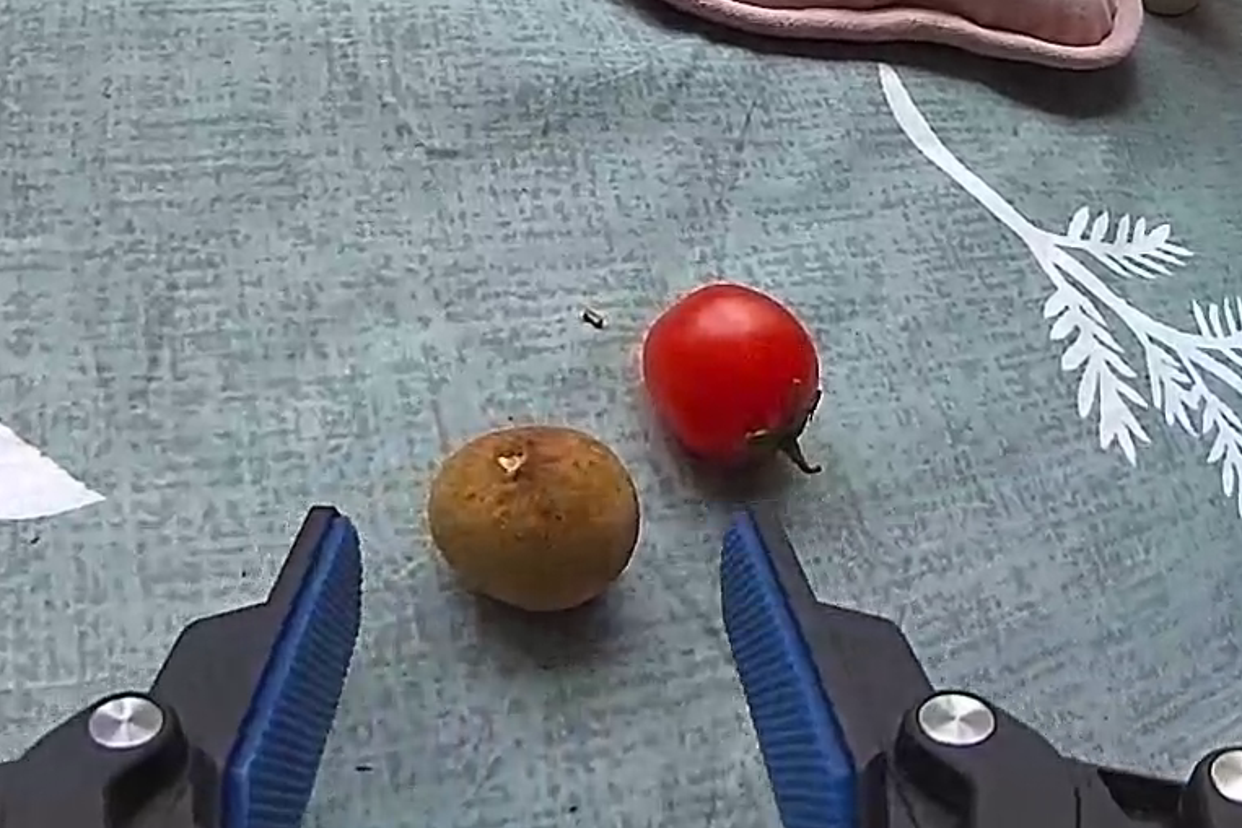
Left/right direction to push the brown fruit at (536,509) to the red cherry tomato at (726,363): right.
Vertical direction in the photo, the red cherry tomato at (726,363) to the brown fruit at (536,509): down.
